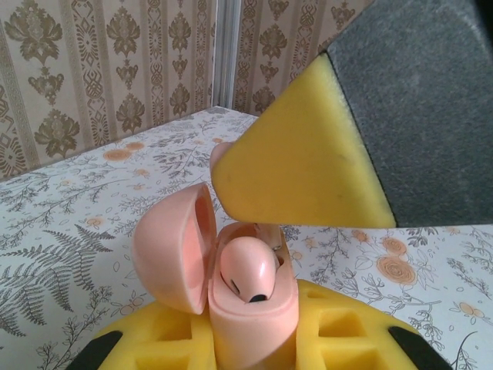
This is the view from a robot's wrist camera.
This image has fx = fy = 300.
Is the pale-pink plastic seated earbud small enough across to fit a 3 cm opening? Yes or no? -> Yes.
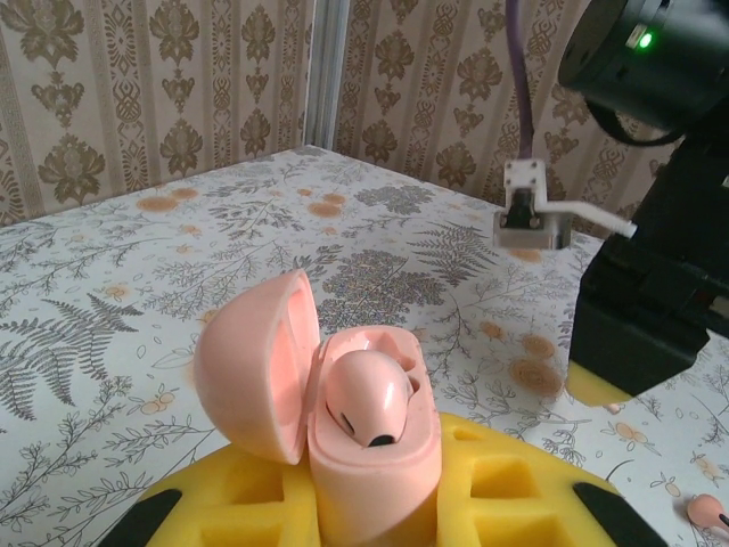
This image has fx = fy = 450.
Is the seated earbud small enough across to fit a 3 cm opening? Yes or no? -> Yes.
